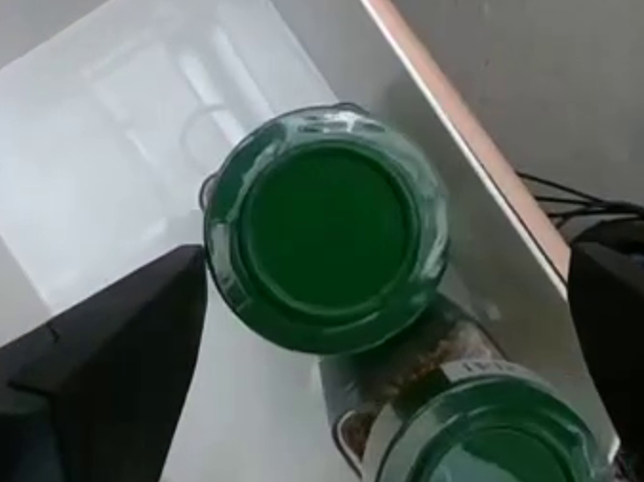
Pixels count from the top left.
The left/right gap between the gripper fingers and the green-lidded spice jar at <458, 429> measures 11 millimeters to the right.
